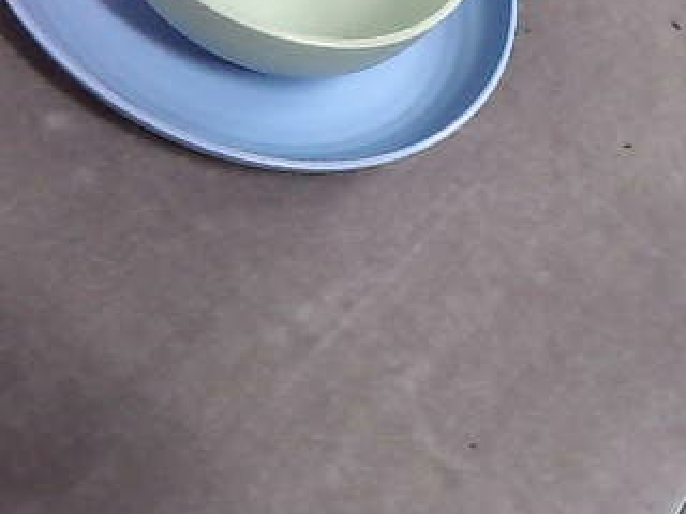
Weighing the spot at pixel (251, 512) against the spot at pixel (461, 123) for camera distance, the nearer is the spot at pixel (251, 512).
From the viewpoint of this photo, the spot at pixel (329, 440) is 333 mm away.
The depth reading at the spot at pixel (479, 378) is 359 mm.
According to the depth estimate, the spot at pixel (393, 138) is 379 mm from the camera.
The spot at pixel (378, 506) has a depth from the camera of 327 mm.
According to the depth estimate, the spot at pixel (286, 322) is 346 mm from the camera.
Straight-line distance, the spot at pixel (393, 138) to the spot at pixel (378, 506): 140 mm.
